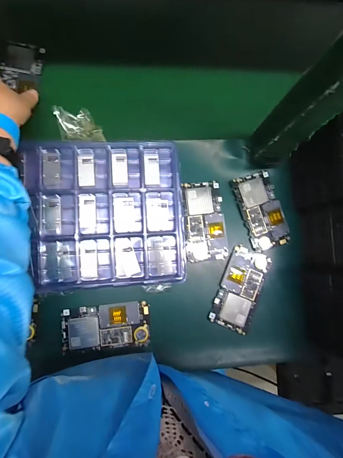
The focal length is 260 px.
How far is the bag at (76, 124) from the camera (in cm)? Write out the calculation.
Edge pixels: (52, 107), (106, 141)
Real size ≈ 9.5 cm
Apparent size = √((106 - 52)² + (141 - 107)²) = 64 px
Distance from the camera = focal length · real size / apparent size = 260 · 9.5 / 64 = 38.6 cm
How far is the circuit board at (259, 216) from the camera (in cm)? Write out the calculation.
Edge pixels: (248, 175), (273, 247)
Real size ≈ 12.5 cm
Apparent size = √((273 - 248)² + (247 - 175)²) = 76 px
Distance from the camera = focal length · real size / apparent size = 260 · 12.5 / 76 = 42.8 cm
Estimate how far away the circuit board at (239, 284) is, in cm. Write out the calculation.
Edge pixels: (253, 251), (225, 327)
Real size ≈ 12.8 cm
Apparent size = √((253 - 225)² + (327 - 251)²) = 81 px
Distance from the camera = focal length · real size / apparent size = 260 · 12.8 / 81 = 41.1 cm
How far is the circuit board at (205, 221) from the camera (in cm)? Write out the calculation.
Edge pixels: (200, 182), (208, 260)
Real size ≈ 12.4 cm
Apparent size = √((208 - 200)² + (260 - 182)²) = 78 px
Distance from the camera = focal length · real size / apparent size = 260 · 12.4 / 78 = 41.3 cm
